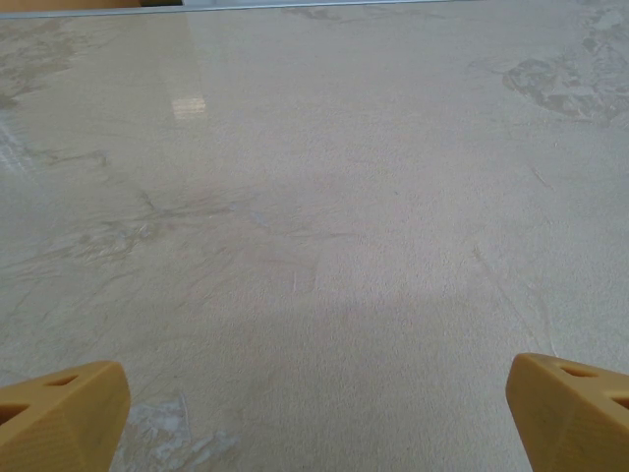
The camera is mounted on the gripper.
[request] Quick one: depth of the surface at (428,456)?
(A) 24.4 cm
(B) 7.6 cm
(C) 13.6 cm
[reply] C
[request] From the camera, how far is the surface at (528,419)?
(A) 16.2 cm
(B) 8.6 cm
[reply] B
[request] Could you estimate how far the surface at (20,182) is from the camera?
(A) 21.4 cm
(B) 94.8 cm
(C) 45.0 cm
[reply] A
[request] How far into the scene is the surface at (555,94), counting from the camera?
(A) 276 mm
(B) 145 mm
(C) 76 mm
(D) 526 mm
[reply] A
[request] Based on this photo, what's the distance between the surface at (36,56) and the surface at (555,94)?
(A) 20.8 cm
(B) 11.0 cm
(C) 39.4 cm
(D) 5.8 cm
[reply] C
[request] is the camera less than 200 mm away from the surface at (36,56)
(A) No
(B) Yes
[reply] A
